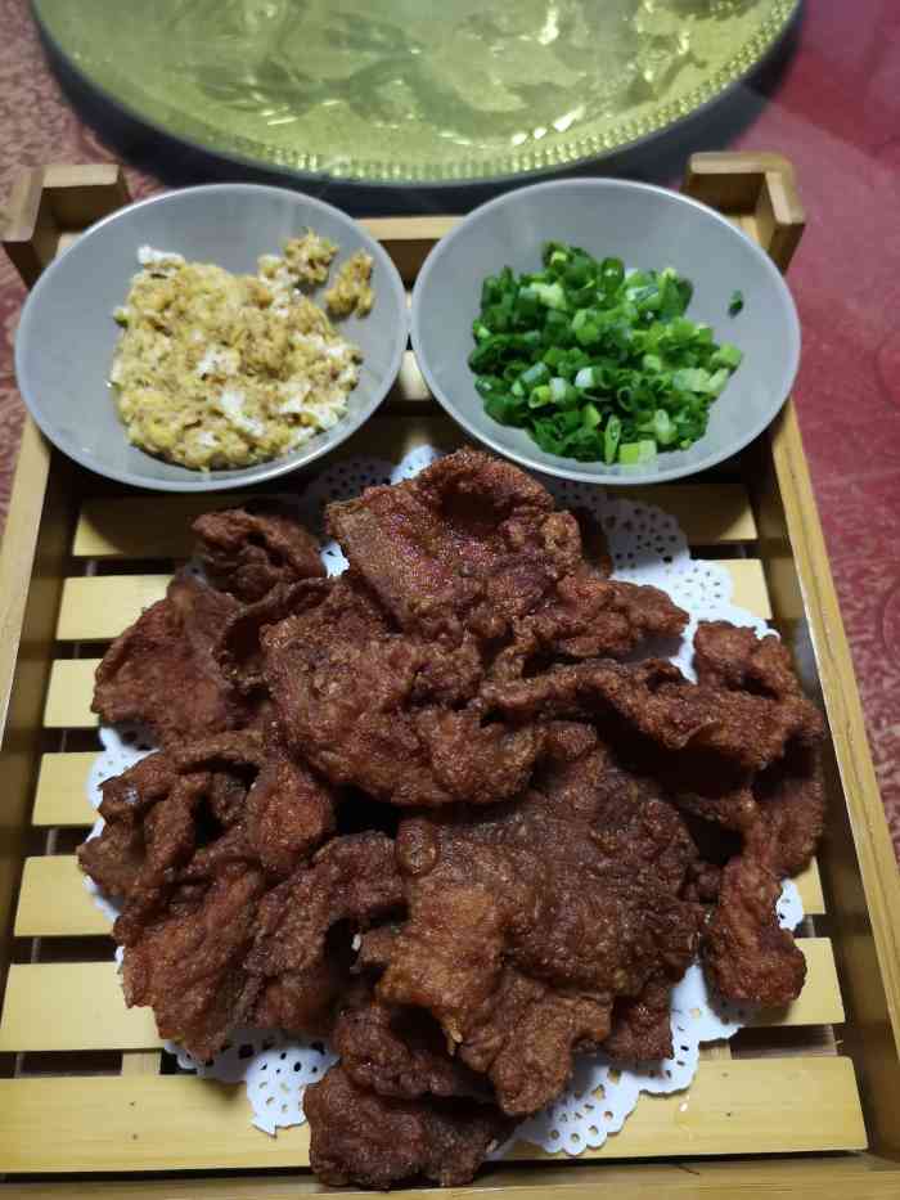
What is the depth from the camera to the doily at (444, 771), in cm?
29.8
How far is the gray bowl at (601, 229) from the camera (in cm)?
32.9
